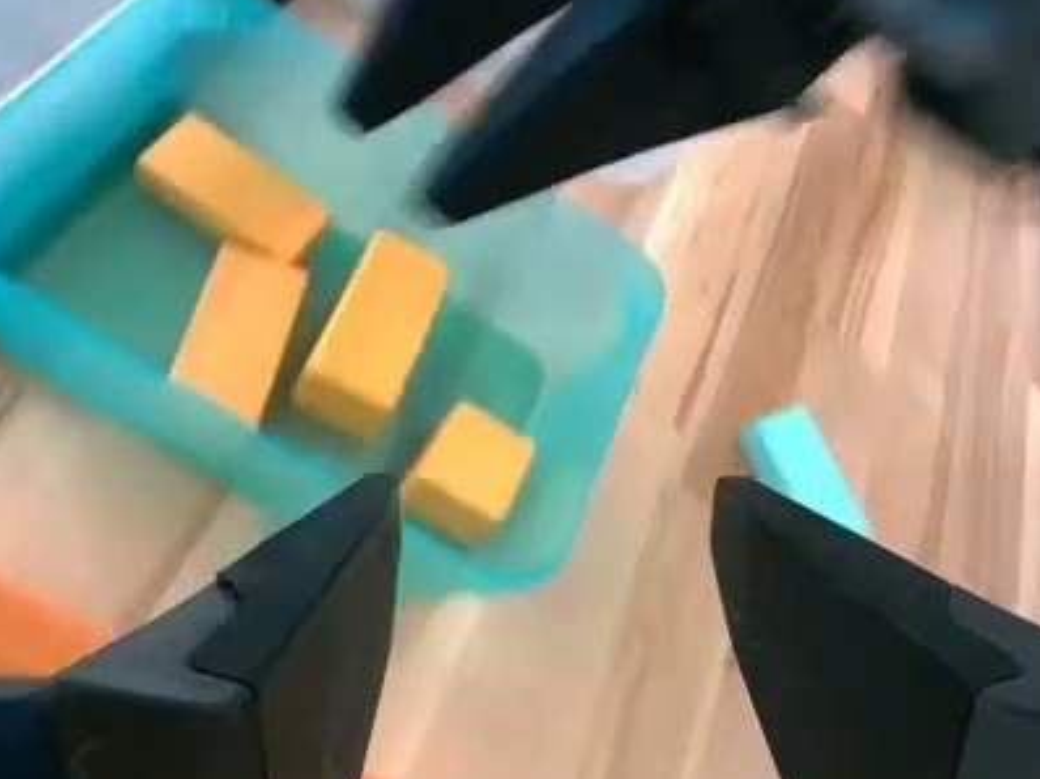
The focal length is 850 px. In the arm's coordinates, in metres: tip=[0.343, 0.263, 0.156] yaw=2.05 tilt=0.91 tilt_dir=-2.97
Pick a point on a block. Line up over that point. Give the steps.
Block: at (218, 184)
Going straight down, the gripper lands at: (329, 696)
Error right in the picture ≈ -0.057 m
Error up in the picture ≈ 0.158 m
Picture right, in the arm's axes = (cos(yaw), sin(yaw)) = (cos(2.05), sin(2.05)) = (-0.461, 0.887)
Picture up, in the arm's axes = (-sin(yaw), cos(yaw)) = (-0.887, -0.461)
Move = error right × picture right + error up × picture up = -0.057 × (-0.461, 0.887) + 0.158 × (-0.887, -0.461) = (-0.114, -0.123) m
New position = tip + move = (0.343, 0.263) + (-0.114, -0.123) = (0.229, 0.140) m
Distance to move = √((-0.114)² + (-0.123)²) = 0.168 m
Lined up before the move (within 0.02 m)? 0.168 ≥ 0.02, so no
